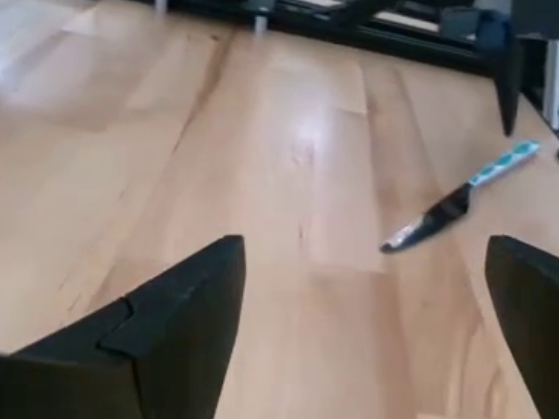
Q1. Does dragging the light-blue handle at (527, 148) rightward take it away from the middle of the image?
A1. Yes

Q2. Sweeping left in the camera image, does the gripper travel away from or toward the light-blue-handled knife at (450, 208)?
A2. Away from

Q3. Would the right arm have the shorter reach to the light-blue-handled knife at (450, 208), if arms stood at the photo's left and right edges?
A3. Yes

